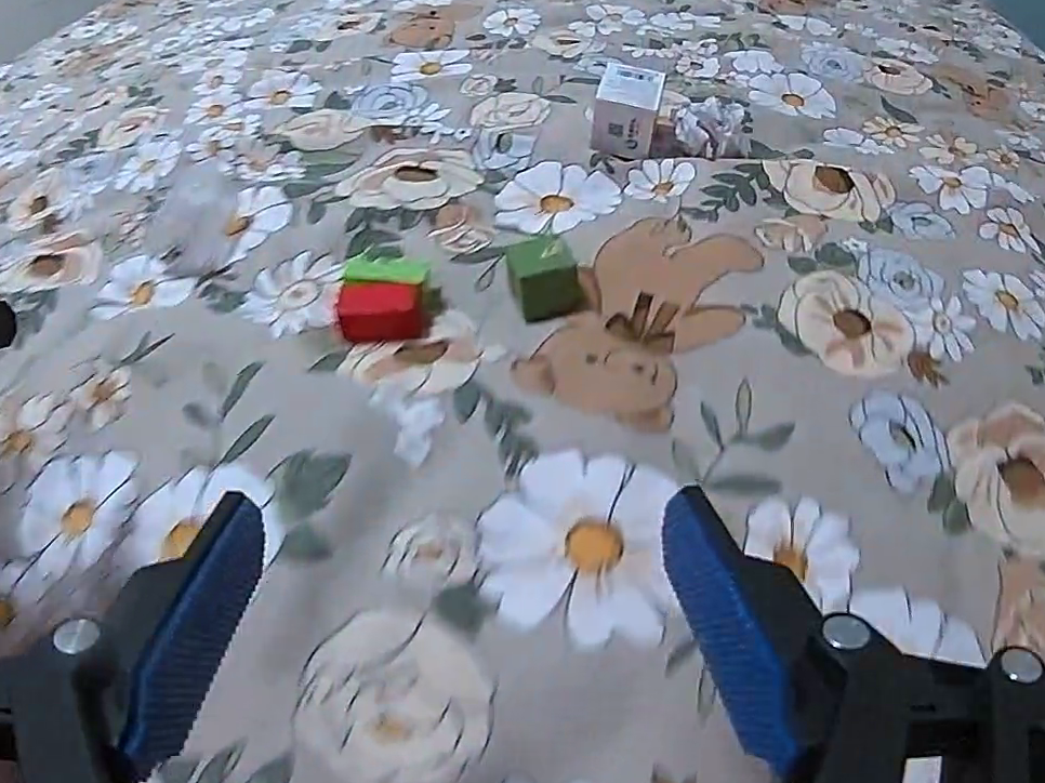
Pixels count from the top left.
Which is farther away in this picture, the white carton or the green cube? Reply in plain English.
The farther one is the white carton.
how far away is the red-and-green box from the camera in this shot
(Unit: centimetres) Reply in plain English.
About 31.5 centimeters from the camera.
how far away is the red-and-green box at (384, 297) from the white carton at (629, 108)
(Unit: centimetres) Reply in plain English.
Best guess: 21.4 centimeters.
